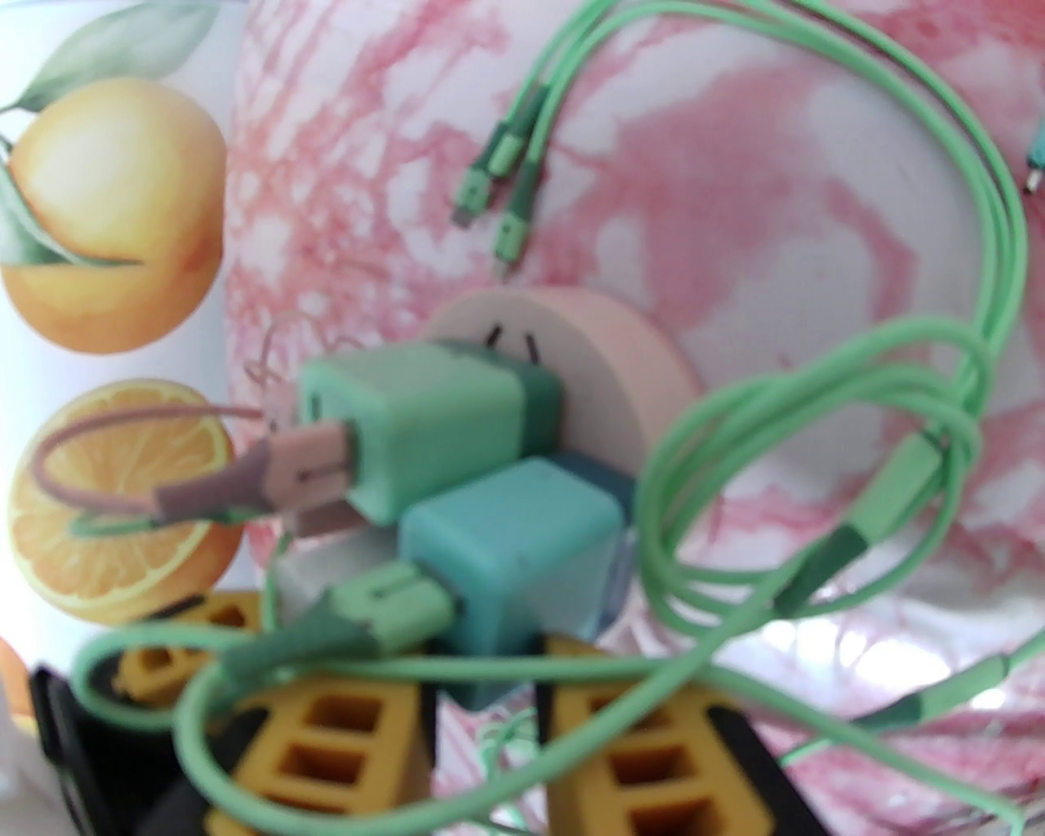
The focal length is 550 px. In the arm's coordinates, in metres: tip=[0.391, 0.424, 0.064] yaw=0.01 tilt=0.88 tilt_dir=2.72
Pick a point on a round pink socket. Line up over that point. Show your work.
Round pink socket: pixel (620, 384)
Going straight down, the gripper lands at: (502, 666)
Error right in the picture ≈ -0.003 m
Error up in the picture ≈ 0.048 m
Picture right, in the arm's axes = (cos(yaw), sin(yaw)) = (cos(0.01), sin(0.01)) = (1.000, 0.010)
Picture up, in the arm's axes = (-sin(yaw), cos(yaw)) = (-0.010, 1.000)
Move = error right * picture right + error up * picture up = -0.003 * (1.000, 0.010) + 0.048 * (-0.010, 1.000) = (-0.003, 0.048) m
New position = tip + move = (0.391, 0.424) + (-0.003, 0.048) = (0.388, 0.472) m
Distance to move = sqrt((-0.003)^2 + 0.048^2) = 0.048 m
Lined up before the move (within 0.02 m)? 0.048 >= 0.02, so no
